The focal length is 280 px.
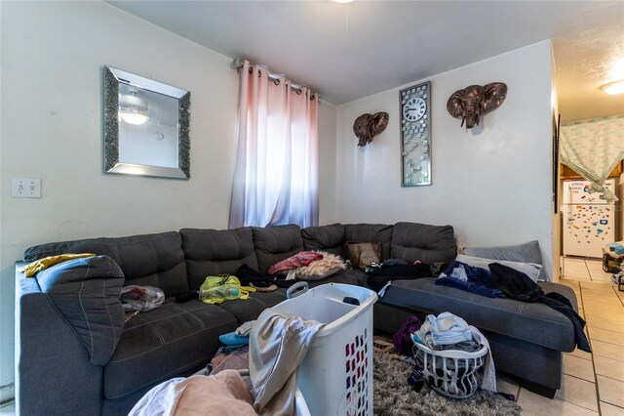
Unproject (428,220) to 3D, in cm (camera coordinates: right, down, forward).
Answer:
(129, 13, 307)

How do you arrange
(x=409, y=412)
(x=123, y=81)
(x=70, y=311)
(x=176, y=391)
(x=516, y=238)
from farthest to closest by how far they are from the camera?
(x=516, y=238) → (x=123, y=81) → (x=409, y=412) → (x=70, y=311) → (x=176, y=391)

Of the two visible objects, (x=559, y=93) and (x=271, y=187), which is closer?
(x=271, y=187)

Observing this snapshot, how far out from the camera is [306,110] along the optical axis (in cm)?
323

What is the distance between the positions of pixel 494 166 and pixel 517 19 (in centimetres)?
119

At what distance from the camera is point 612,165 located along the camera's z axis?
13.8ft

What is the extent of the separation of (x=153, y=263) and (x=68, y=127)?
1.03 m

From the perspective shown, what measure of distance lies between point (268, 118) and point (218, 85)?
56cm

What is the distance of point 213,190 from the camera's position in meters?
2.53

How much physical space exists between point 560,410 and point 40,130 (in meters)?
3.34

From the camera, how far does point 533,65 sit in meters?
2.41

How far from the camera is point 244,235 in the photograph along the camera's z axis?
2381mm

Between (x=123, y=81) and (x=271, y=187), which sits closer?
(x=123, y=81)

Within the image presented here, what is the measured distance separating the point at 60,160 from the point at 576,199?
7.89 m

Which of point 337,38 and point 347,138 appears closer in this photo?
point 337,38

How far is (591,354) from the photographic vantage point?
2006 mm

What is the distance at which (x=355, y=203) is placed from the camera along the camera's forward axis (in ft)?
12.2

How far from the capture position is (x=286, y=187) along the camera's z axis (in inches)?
118

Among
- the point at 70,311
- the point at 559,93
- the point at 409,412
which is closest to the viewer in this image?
the point at 70,311

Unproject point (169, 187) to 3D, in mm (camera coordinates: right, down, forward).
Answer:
(-1158, -162, 2252)

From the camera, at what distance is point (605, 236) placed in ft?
17.3

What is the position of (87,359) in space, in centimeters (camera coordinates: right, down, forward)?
(-90, 61, 111)

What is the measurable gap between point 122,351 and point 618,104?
603 centimetres
